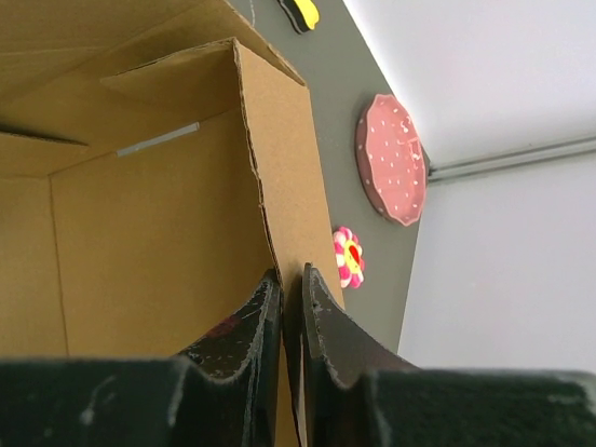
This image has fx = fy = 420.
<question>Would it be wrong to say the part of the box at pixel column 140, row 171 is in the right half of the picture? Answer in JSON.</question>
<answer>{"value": "yes"}</answer>
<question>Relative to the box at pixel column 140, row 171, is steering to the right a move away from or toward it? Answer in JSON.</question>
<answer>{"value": "away from"}</answer>
